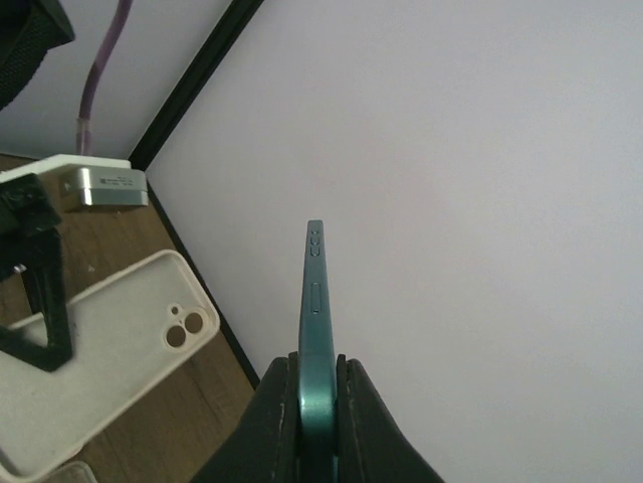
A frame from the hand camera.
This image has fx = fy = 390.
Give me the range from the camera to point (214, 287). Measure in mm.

711 millimetres.

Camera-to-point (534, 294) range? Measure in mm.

447 millimetres.

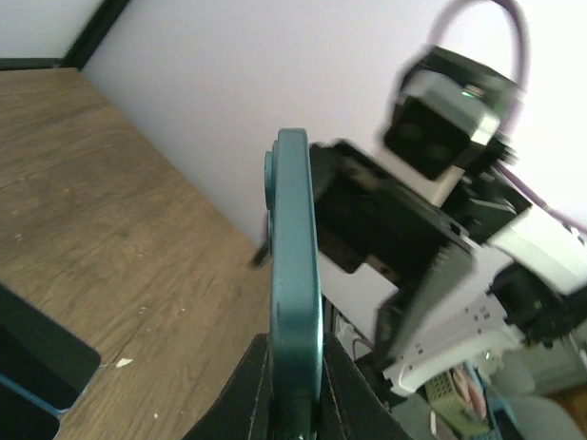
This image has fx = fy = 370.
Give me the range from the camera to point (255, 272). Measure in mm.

747 millimetres.

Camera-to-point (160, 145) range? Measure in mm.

810 millimetres.

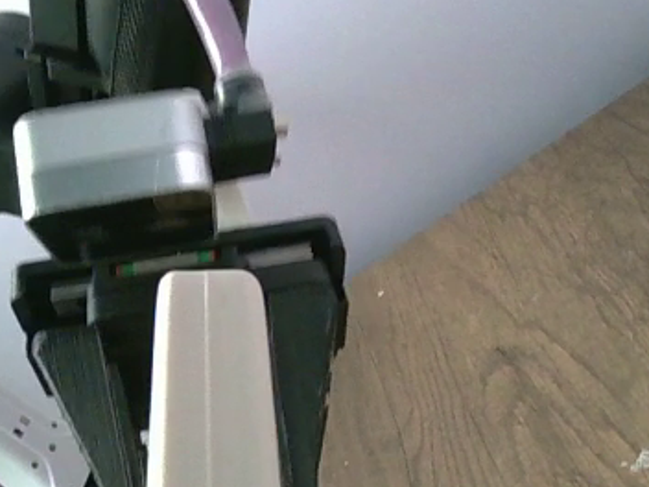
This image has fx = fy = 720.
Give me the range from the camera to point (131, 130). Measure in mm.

153 millimetres.

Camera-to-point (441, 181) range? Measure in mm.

798 millimetres.

